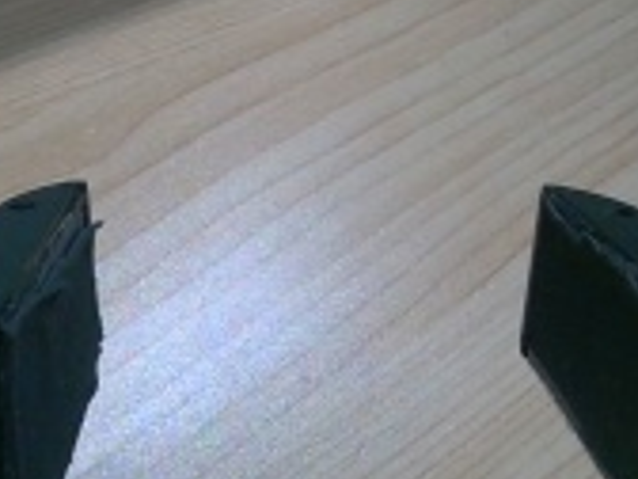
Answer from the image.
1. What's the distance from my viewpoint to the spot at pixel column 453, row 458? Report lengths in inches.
6.3 in
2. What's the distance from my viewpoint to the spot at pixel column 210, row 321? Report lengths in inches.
6.3 in
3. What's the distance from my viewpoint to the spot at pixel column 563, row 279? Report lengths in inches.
4.1 in
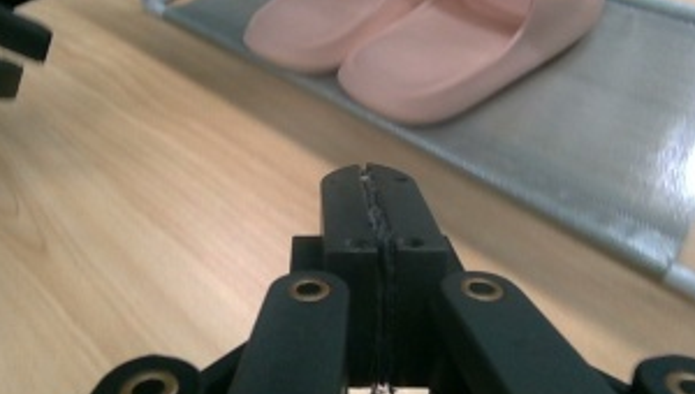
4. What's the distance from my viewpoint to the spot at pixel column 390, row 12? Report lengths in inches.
14.9 in
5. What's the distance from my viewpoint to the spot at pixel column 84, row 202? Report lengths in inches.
12.1 in
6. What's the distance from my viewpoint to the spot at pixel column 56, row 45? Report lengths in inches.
16.6 in
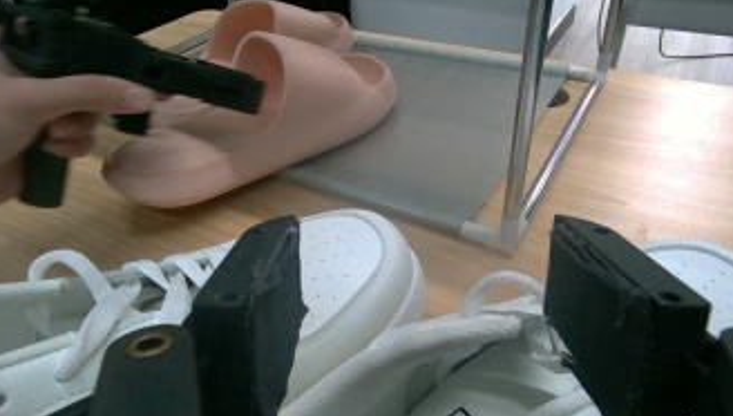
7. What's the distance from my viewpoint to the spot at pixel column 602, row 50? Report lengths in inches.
17.8 in
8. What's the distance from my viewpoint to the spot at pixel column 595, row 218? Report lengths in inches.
12.4 in
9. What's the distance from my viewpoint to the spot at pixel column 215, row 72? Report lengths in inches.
11.8 in
